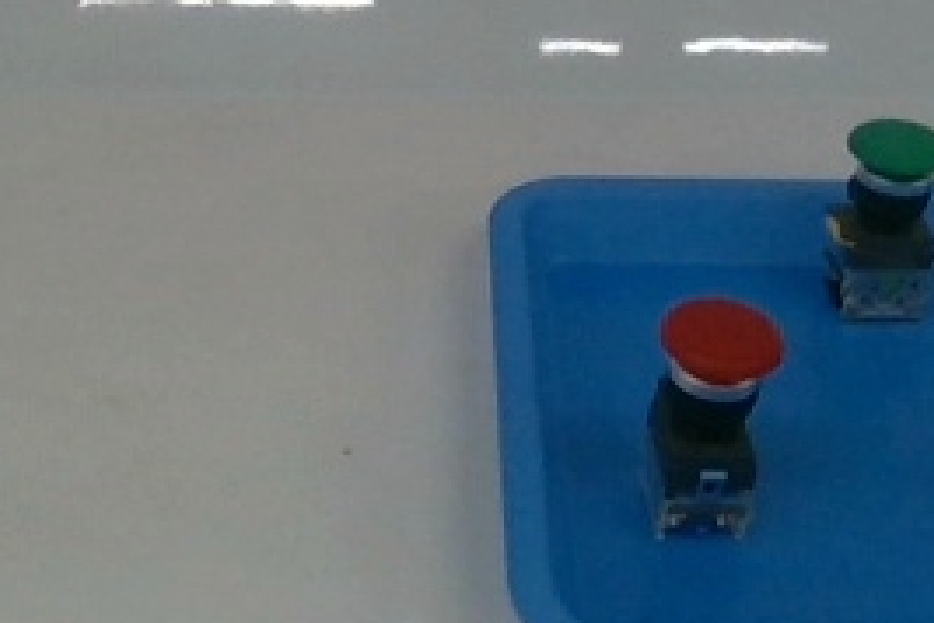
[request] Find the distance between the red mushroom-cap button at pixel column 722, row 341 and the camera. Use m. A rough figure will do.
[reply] Estimated at 0.43 metres.
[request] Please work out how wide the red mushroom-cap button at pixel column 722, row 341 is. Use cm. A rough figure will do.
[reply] Probably around 4 centimetres.
